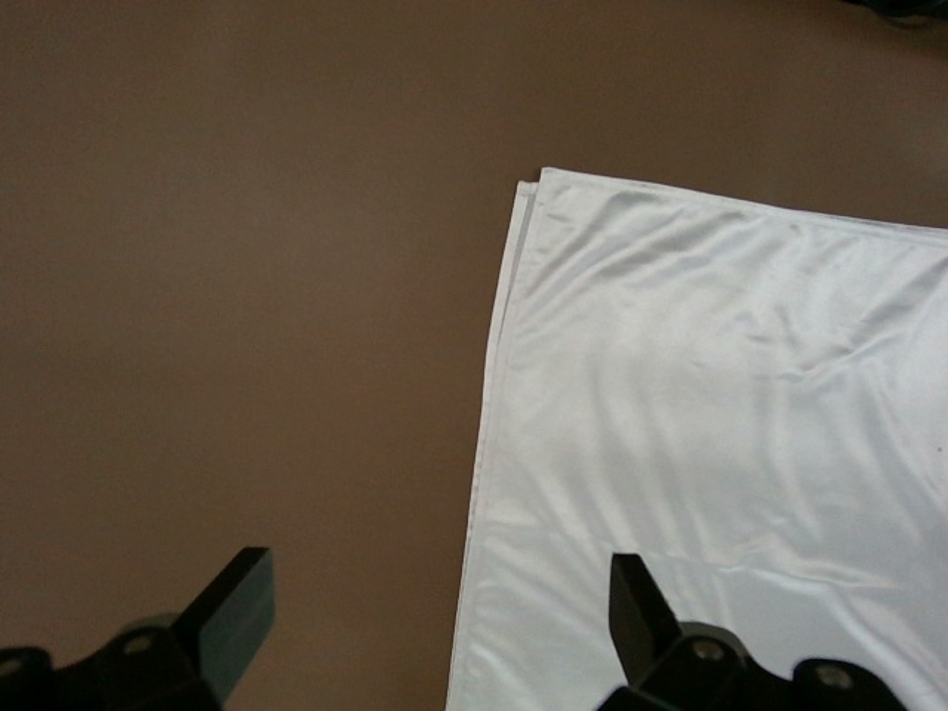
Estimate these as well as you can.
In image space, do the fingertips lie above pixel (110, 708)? Yes.
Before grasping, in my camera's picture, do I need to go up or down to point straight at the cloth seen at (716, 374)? The gripper should go up.
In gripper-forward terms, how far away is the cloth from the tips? 38.3 centimetres.
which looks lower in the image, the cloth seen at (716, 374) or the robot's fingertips The robot's fingertips are lower in the image.
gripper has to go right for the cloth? yes
